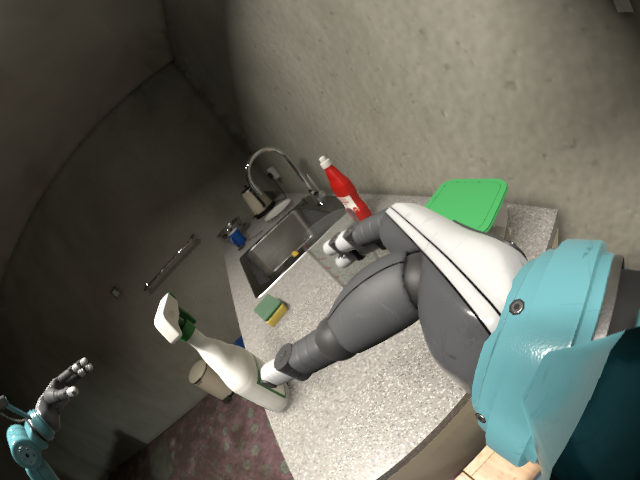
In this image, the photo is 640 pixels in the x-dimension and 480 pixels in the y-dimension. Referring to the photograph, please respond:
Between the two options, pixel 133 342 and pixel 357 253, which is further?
pixel 133 342

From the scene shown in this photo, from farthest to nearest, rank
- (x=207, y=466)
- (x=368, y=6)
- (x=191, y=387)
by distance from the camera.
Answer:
(x=191, y=387), (x=207, y=466), (x=368, y=6)

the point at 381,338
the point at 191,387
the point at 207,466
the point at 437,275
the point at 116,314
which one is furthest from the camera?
the point at 191,387

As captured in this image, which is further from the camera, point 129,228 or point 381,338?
point 129,228

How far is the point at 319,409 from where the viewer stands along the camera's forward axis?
1.064 feet

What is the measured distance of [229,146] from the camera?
167.6cm

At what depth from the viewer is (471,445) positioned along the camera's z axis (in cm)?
40.0

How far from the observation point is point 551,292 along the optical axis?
3.2cm

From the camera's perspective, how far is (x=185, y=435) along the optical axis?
1559 millimetres

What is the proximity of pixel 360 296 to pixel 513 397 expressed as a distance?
6.3cm

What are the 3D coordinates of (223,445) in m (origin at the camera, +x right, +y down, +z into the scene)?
(-0.749, 1.595, 1.303)

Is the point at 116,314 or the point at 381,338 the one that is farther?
the point at 116,314

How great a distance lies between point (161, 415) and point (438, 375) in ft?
9.53

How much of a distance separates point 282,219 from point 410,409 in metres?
1.12

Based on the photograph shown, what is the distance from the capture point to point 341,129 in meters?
0.67

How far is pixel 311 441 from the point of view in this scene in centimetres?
28.0

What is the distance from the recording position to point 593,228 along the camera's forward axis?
0.23m

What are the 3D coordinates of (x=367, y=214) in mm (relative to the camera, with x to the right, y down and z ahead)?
(136, -73, 685)

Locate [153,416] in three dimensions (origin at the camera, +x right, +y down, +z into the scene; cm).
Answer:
(-178.9, 189.7, 168.1)

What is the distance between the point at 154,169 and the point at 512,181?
1.99 metres

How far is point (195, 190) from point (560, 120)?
6.346ft

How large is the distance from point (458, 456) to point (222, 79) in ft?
5.72

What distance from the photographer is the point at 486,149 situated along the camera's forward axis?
35.4 cm
